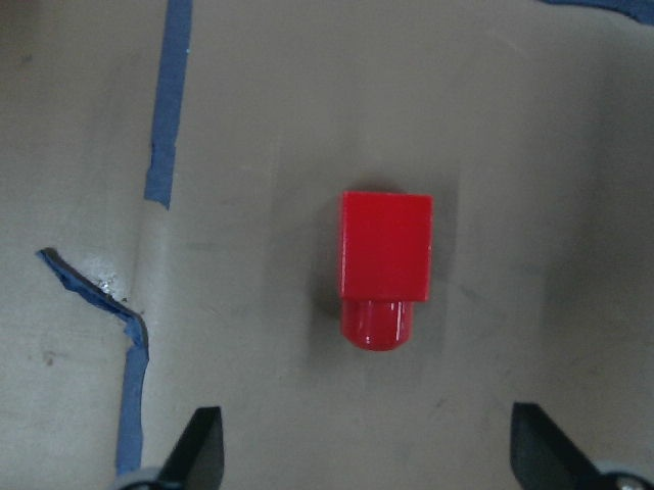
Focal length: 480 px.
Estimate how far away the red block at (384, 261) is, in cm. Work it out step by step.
Actual size: about 5.6 cm
Opposite edges: (381, 349), (387, 193)
Size in pixels = sqrt((387 - 381)^2 + (349 - 193)^2) = 156 px
Distance = focal length * actual size / size in pixels = 480 * 5.6 / 156 = 17.2 cm
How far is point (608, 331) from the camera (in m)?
0.204
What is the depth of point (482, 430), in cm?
20.4
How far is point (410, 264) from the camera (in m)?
0.163
